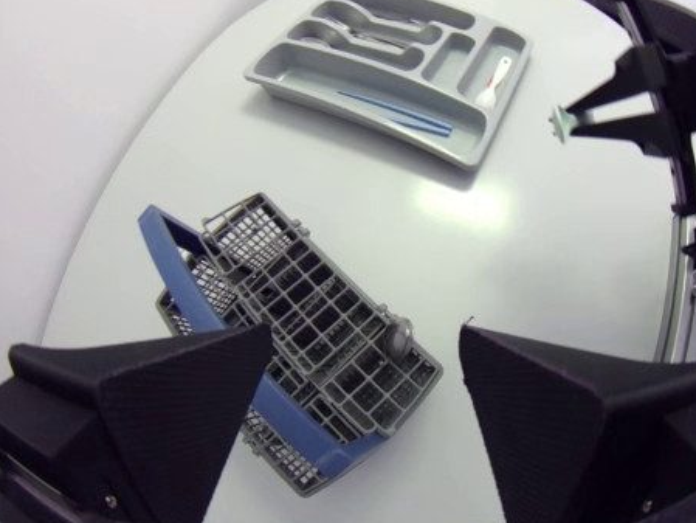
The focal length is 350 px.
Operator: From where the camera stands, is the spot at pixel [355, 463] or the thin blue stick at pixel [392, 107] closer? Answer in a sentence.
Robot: Between the thin blue stick at pixel [392, 107] and the spot at pixel [355, 463], the nearer to the camera turns out to be the spot at pixel [355, 463].
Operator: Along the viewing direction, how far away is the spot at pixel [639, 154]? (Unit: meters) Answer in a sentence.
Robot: The z-distance from the camera to the spot at pixel [639, 154] is 0.359 m.
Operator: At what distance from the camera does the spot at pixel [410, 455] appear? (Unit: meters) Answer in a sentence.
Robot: The spot at pixel [410, 455] lies at roughly 0.323 m from the camera.
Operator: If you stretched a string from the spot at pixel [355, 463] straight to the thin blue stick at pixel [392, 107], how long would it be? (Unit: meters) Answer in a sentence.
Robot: The real-world distance between the spot at pixel [355, 463] and the thin blue stick at pixel [392, 107] is approximately 0.425 m.
